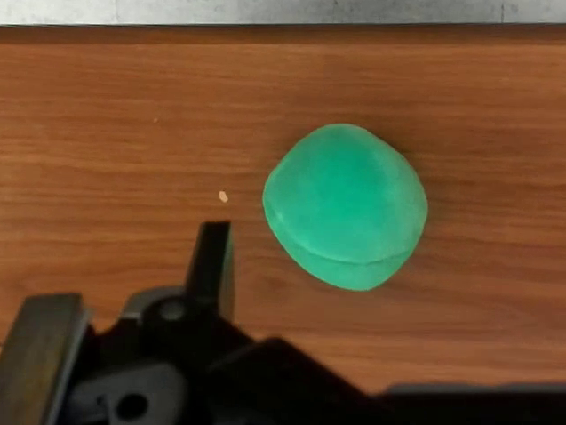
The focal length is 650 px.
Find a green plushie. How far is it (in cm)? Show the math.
Location: (345, 197)
Opposite edges: (290, 150), (403, 262)
Size in pixels = sqrt((403 - 290)^2 + (262 - 150)^2) = 159 px
Real size: about 6.3 cm
Distance from the camera = focal length * real size / size in pixels = 650 * 6.3 / 159 = 25.8 cm
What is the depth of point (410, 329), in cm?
32.3
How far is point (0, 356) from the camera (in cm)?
10.1
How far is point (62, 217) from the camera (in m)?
0.335
